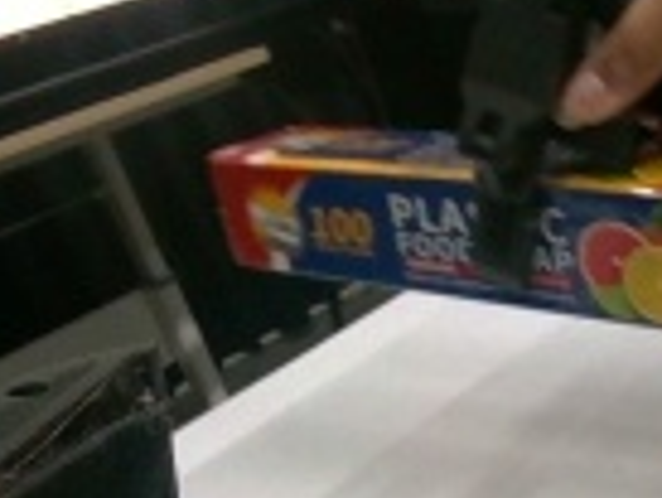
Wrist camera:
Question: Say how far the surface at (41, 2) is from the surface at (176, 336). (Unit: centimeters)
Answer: It comes to 62.1 centimeters.

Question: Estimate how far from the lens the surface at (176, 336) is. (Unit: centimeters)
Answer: Roughly 211.1 centimeters.

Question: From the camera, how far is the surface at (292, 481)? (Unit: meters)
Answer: Roughly 0.540 meters.

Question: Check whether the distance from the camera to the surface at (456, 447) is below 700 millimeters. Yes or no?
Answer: yes

